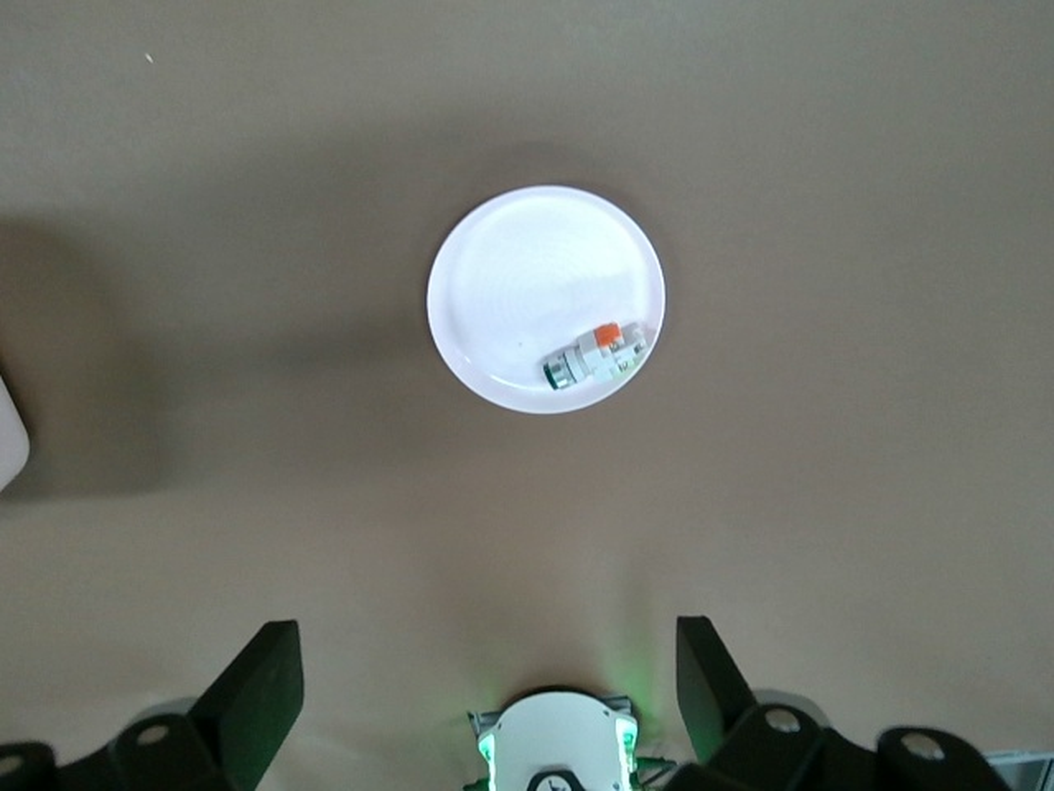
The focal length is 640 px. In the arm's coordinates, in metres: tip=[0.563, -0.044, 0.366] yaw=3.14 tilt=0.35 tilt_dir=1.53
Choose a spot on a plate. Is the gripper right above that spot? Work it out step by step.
Plate: pixel (511, 289)
Spot straight below the gripper: (516, 262)
Offset right in the picture ≈ -0.004 m
Offset up in the picture ≈ -0.021 m
Picture right, in the arm's axes = (cos(yaw), sin(yaw)) = (cos(3.14), sin(3.14)) = (-1.000, 0.002)
Picture up, in the arm's axes = (-sin(yaw), cos(yaw)) = (-0.002, -1.000)
Move = offset right × picture right + offset up × picture up = -0.004 × (-1.000, 0.002) + (-0.021) × (-0.002, -1.000) = (0.004, 0.021) m
Target = tip + move = (0.563, -0.044) + (0.004, 0.021) = (0.567, -0.023) m
Length of the move = √(0.004² + 0.021²) = 0.021 m
Lined up (within 0.02 m)? 0.021 ≥ 0.02, so no
